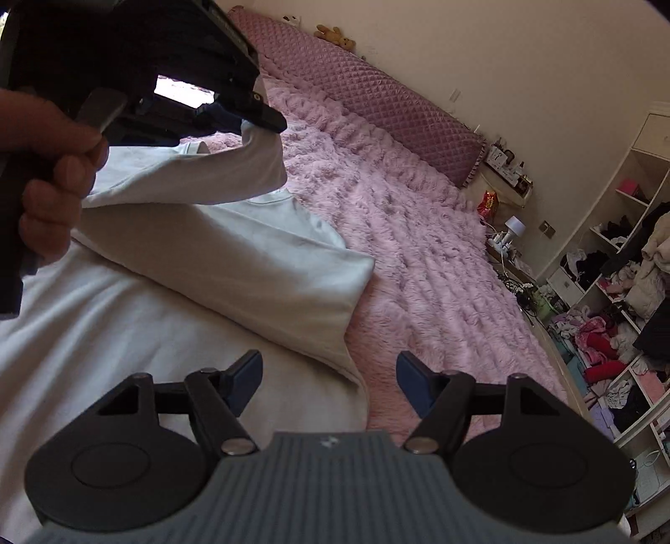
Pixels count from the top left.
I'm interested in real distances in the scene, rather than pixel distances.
- pixel (546,91)–pixel (403,98) distance: 1.20 metres
- pixel (471,130)–pixel (549,493) distance: 2.26 metres
- pixel (361,13)–pixel (516,493) distance: 2.53 metres
- pixel (526,369) or pixel (471,130) in front: pixel (526,369)
- pixel (546,91) distance to camera: 1.62 metres
